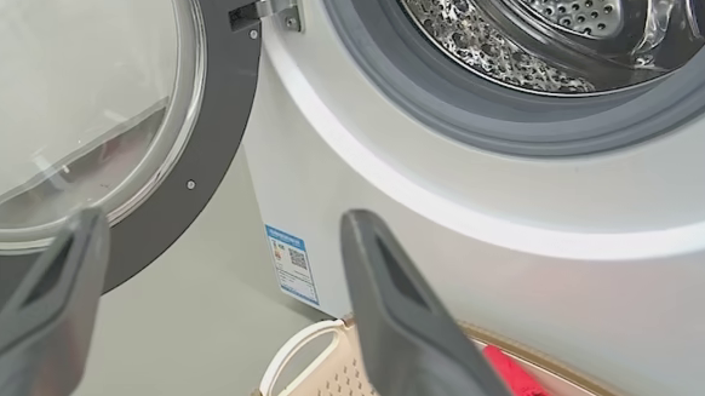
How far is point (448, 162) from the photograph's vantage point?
0.557 meters

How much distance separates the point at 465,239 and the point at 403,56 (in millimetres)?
171

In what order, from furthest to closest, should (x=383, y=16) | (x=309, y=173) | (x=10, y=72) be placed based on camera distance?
1. (x=309, y=173)
2. (x=383, y=16)
3. (x=10, y=72)

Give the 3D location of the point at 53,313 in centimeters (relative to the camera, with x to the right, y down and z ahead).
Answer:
(-4.1, 1.6, 7.5)

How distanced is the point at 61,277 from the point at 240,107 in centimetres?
48.1

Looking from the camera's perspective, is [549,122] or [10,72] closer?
[10,72]

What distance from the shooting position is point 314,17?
1.839 ft

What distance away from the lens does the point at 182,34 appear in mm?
457

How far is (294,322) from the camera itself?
818 mm

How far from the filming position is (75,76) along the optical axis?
405mm

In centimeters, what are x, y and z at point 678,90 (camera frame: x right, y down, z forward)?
(19.6, -6.7, 42.9)

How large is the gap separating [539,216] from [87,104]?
37.1 centimetres

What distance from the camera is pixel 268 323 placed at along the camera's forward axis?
0.819m

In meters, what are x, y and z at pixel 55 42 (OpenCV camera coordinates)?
(-0.210, -0.113, 0.388)

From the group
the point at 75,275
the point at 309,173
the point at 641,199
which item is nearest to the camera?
the point at 75,275

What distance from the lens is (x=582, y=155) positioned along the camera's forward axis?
490mm

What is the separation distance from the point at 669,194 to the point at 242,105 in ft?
1.100

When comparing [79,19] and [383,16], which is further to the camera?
[383,16]

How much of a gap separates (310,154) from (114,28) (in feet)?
0.840

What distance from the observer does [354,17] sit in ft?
1.776

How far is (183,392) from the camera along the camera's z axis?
722 mm

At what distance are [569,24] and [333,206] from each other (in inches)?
10.28
